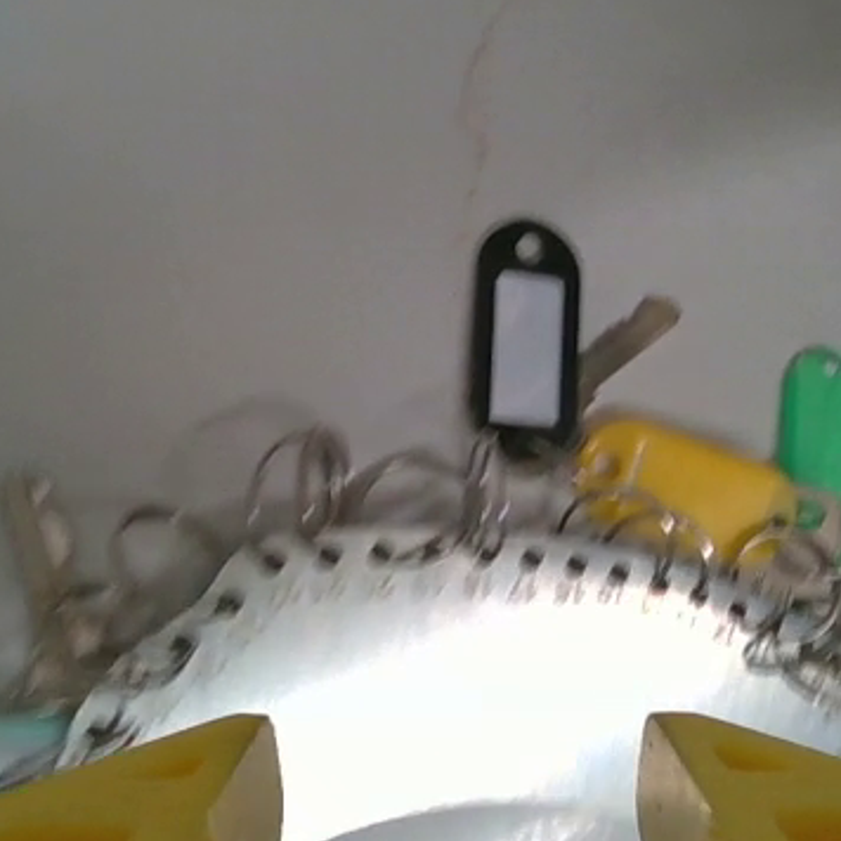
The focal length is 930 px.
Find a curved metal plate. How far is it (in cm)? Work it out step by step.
Pixel: (452, 681)
Opposite edges: (76, 718), (745, 644)
Span in the image = sqrt((745 - 76)**2 + (718 - 644)**2) = 673 px
Physical span ~ 12.7 cm
Distance = focal length * physical span / span in the image = 930 * 12.7 / 673 = 17.5 cm
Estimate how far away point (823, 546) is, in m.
0.20
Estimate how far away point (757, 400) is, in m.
0.20
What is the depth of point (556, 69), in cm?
19.5
